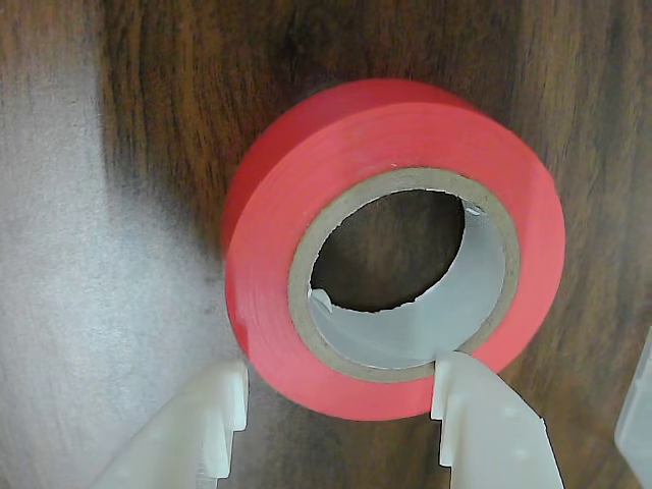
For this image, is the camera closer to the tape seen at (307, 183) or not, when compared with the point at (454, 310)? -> yes
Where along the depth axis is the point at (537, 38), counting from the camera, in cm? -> roughly 8.9 centimeters
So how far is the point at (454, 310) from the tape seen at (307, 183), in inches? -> roughly 2.0 inches
